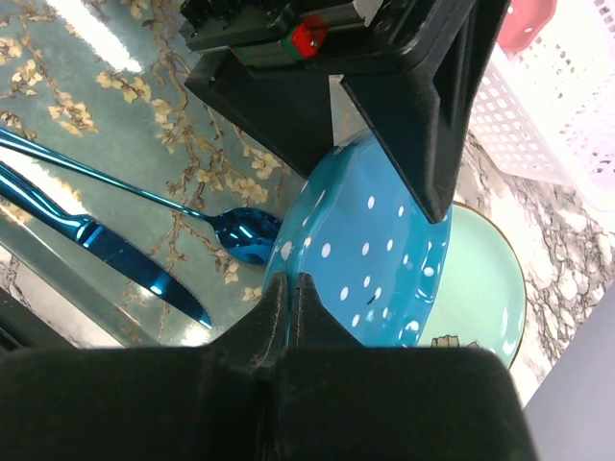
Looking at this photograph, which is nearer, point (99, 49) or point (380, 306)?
point (380, 306)

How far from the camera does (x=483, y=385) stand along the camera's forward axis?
3.2 cm

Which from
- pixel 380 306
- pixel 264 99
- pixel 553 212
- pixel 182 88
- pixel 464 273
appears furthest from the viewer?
pixel 553 212

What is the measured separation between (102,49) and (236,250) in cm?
16.5

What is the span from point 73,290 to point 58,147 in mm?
96

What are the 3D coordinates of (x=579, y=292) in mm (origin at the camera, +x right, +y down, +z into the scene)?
(288, 64, 398)

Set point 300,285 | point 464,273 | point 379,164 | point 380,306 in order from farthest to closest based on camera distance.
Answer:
point 464,273 > point 380,306 > point 379,164 > point 300,285

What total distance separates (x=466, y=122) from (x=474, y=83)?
14 mm

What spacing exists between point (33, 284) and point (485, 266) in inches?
13.78

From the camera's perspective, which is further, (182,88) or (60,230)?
(182,88)

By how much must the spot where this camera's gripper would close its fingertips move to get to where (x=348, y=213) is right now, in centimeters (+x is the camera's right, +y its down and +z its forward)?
(2.3, -2.8, 2.3)

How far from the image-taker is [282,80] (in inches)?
6.25

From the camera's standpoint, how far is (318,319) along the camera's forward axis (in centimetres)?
9.6

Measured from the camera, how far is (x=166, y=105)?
0.269 metres

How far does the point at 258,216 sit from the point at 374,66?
0.194 meters

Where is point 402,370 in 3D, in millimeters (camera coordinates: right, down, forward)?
(8, 12, 33)

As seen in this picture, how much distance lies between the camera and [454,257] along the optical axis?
0.334m

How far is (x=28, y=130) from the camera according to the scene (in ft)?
0.802

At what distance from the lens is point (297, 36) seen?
0.092m

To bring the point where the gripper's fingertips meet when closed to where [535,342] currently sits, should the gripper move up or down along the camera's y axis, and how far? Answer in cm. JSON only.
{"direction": "down", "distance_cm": 9.3}

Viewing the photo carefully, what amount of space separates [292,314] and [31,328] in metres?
0.243

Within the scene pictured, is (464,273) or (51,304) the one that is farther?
(464,273)

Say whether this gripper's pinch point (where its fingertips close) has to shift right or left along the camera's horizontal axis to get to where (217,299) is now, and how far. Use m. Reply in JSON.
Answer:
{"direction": "left", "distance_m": 0.063}

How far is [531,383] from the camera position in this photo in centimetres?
38.1

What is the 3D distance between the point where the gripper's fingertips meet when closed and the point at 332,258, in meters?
0.028

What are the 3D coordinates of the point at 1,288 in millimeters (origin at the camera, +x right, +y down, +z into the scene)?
(-204, 37, 247)

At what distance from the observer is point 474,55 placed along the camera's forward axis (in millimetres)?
119
